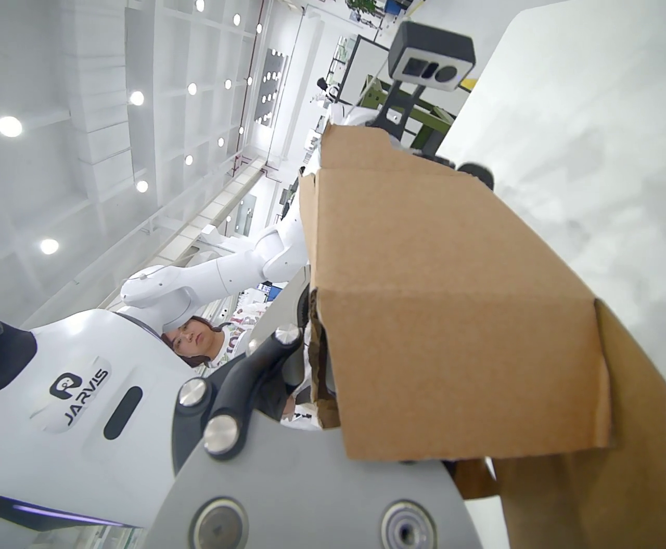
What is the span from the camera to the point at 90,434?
0.27 metres

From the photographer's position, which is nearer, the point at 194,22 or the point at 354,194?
the point at 354,194

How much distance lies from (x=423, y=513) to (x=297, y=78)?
19.626 ft

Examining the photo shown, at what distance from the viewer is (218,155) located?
5630mm

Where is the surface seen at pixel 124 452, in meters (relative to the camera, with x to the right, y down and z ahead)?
(-0.267, 0.255, 0.290)

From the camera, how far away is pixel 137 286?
48.4cm

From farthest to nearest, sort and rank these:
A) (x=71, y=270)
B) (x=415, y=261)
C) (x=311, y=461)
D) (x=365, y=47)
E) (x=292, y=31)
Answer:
(x=292, y=31)
(x=71, y=270)
(x=365, y=47)
(x=415, y=261)
(x=311, y=461)

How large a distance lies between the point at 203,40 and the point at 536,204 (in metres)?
5.54

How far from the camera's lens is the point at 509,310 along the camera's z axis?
0.205ft

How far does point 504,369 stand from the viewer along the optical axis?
57mm

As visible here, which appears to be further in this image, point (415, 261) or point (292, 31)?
point (292, 31)

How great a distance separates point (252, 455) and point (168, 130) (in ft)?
17.76

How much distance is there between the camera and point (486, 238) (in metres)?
0.09

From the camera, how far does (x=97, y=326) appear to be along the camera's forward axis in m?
0.37

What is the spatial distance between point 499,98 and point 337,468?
20.39 inches

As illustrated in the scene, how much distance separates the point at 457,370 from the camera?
57 mm

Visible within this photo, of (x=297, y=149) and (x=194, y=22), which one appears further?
(x=297, y=149)

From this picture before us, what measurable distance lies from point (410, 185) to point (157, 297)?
0.55m

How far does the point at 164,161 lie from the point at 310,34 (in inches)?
136.23

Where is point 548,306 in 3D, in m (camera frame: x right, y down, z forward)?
(0.059, 0.013, 0.063)

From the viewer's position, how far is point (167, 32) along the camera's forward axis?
3.26 metres

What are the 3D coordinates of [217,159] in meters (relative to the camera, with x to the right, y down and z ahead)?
(-2.578, -2.296, 5.656)

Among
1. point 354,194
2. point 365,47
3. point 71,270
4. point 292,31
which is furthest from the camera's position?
point 292,31
